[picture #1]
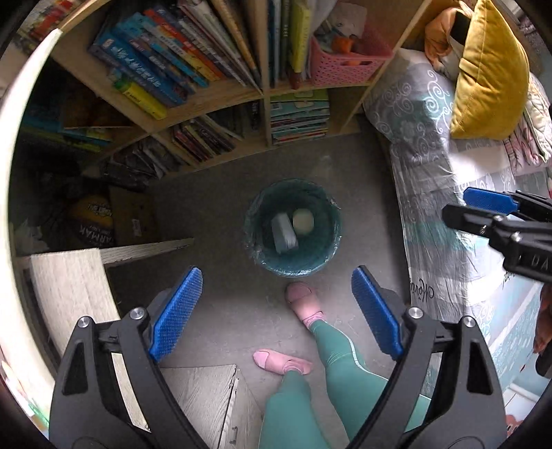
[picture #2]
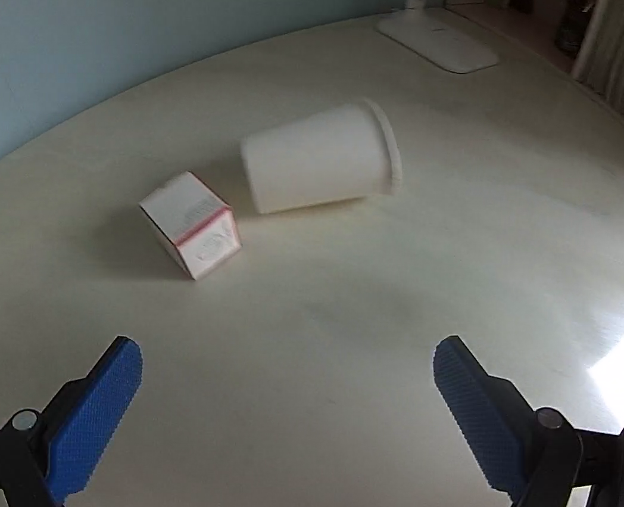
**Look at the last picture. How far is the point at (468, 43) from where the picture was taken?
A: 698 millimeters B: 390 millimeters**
B

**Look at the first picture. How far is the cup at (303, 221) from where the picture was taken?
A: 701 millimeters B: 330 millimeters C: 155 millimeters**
A

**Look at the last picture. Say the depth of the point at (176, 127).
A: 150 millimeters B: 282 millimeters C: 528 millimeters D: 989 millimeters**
B

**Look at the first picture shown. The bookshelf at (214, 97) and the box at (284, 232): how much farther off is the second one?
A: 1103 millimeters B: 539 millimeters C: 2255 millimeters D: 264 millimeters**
D

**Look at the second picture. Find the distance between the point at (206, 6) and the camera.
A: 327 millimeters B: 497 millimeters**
A

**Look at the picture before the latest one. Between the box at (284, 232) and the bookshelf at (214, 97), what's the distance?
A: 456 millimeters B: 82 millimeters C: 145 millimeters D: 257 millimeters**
A

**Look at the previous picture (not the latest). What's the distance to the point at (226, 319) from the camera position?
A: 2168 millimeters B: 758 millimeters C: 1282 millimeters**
B

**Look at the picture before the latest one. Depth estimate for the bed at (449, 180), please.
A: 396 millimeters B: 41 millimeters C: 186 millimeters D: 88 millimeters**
A

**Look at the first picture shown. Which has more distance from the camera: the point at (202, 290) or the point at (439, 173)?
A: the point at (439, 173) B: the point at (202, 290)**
B

